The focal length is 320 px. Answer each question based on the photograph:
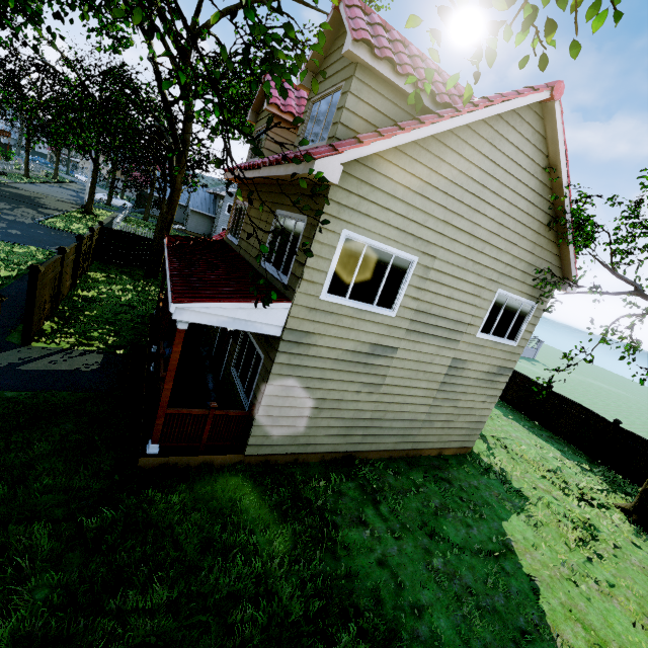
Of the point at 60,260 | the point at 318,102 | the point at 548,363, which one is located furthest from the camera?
the point at 548,363

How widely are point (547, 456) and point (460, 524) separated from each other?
316 inches

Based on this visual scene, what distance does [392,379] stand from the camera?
8.10 metres

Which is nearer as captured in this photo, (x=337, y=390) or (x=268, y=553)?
(x=268, y=553)

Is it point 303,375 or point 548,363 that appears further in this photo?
point 548,363

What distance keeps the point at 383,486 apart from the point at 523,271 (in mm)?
6742

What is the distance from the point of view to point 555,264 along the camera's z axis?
362 inches

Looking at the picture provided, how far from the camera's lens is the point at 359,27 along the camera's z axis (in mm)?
5289

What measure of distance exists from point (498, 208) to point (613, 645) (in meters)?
8.80

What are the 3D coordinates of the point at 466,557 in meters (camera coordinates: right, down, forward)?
(2.97, 4.87, 6.76)

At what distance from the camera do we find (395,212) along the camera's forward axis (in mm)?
6391

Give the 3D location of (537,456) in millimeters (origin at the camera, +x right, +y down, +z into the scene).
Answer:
(8403, 5209, 12773)

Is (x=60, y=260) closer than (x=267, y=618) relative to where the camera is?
No

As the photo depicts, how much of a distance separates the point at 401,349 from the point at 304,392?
259 centimetres

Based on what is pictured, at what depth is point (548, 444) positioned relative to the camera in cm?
1423

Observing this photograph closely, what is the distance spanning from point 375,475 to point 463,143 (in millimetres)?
7843

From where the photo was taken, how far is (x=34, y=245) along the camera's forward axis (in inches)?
699

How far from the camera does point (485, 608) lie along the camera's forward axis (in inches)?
229

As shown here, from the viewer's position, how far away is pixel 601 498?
36.8 feet

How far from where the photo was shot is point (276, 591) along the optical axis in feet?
16.1

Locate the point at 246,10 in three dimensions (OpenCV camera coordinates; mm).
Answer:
(-794, -3213, 3322)

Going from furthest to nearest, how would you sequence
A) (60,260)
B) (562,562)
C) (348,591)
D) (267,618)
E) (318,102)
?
(60,260) → (562,562) → (318,102) → (348,591) → (267,618)

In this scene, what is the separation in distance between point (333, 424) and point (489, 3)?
7.30m
